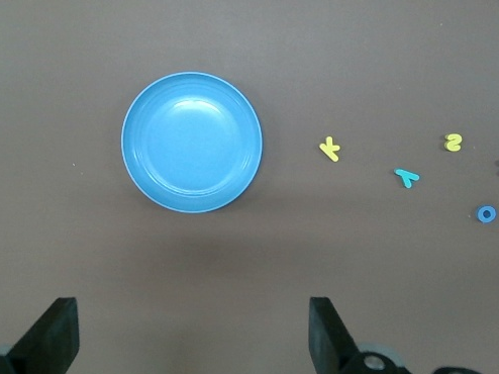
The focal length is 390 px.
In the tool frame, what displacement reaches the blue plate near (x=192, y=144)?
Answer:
left 2.9 centimeters / up 4.7 centimeters / forward 40.6 centimeters
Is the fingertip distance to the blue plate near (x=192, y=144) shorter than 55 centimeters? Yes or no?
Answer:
yes
